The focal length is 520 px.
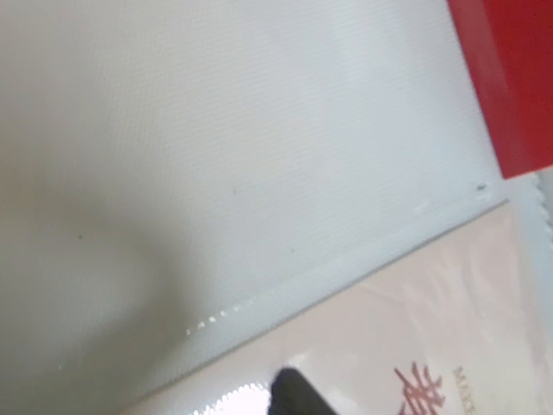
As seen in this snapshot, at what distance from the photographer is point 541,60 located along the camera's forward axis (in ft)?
0.51

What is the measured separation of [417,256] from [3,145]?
10.3 cm

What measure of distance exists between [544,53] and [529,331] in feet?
0.22

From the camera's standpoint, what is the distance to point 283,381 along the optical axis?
0.10 m

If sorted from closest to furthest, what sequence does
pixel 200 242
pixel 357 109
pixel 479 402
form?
pixel 200 242
pixel 357 109
pixel 479 402

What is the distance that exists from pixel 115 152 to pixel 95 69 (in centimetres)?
1.7

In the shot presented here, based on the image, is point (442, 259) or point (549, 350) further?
point (549, 350)

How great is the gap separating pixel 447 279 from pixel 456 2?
6.7 centimetres

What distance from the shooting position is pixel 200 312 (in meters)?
0.12

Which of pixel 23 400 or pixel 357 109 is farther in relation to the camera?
pixel 357 109

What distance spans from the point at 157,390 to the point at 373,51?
91mm

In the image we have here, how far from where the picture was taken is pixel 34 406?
0.10 metres

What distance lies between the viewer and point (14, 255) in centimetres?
9.7

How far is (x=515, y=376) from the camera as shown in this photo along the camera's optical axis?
0.553ft

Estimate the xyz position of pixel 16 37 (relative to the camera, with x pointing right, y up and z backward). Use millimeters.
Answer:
(-51, 31, -94)

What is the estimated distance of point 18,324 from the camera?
0.324ft

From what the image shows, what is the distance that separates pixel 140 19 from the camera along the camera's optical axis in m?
0.11

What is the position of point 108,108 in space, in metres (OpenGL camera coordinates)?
(-0.035, 0.019, -0.105)

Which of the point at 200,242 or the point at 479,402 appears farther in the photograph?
the point at 479,402

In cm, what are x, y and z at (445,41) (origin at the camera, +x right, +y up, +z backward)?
(4.2, 4.2, -15.5)

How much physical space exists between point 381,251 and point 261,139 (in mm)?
40

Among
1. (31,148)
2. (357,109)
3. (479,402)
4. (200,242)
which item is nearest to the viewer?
(31,148)

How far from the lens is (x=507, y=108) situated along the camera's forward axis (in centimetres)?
15.9
